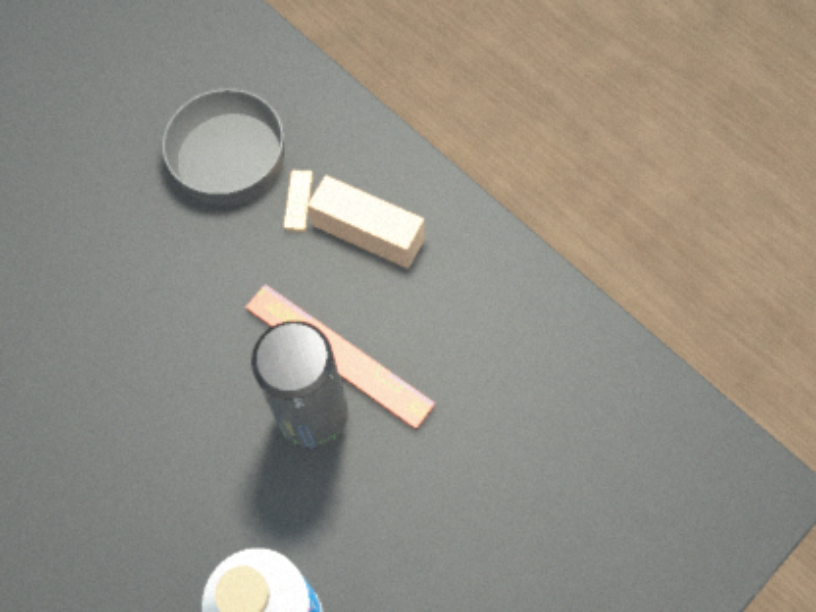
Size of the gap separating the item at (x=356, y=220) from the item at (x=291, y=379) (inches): 4.4
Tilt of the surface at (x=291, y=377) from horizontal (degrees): 0
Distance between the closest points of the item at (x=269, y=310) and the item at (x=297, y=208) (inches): 2.0
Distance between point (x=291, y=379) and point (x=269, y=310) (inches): 6.4
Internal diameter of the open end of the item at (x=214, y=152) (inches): 3.7
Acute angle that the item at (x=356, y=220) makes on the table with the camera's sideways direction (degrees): 27
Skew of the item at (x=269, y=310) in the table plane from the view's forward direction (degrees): 49
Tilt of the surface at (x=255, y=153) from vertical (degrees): 90
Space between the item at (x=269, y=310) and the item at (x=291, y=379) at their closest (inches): 0.3
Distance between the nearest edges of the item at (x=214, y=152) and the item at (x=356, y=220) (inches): 1.7
